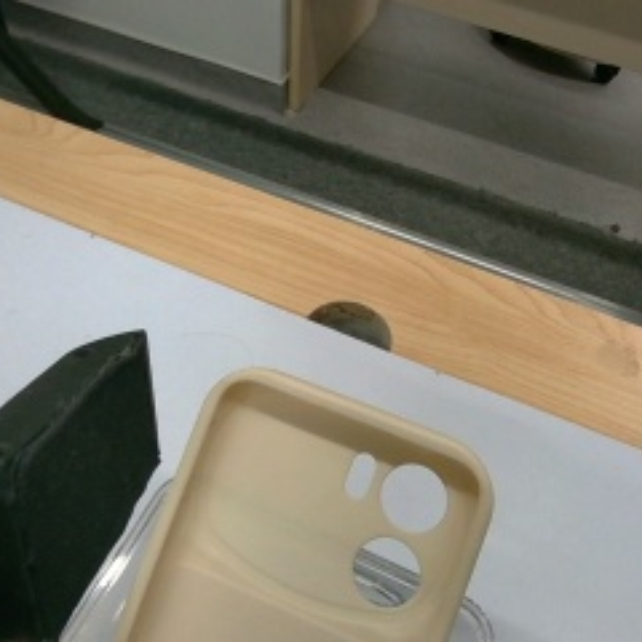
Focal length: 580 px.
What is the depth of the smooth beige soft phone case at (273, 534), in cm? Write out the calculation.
Physical span ≈ 8.2 cm
Opposite edges: (169, 494), (459, 606)
Span in pixels = √((459 − 169)² + (606 − 494)²) = 311 px
Distance from the camera = focal length × physical span ÷ span in pixels = 580 × 8.2 ÷ 311 = 15.3 cm
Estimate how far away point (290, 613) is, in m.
0.157
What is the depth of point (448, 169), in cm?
141.5
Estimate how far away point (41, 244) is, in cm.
31.2
